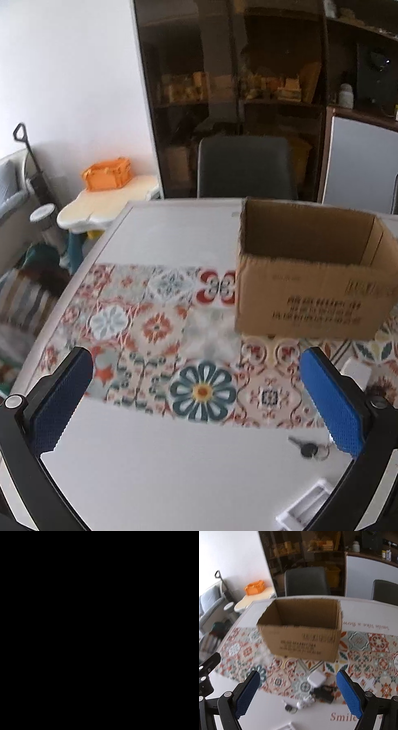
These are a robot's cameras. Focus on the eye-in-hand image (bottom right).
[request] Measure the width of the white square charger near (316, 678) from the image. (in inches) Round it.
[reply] 2 in
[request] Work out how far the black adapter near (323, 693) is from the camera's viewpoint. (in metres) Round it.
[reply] 0.27 m
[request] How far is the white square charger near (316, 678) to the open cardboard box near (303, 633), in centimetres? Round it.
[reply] 13 cm
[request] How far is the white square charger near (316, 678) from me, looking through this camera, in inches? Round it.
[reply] 12 in
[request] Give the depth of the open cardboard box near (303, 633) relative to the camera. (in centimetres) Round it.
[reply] 27 cm
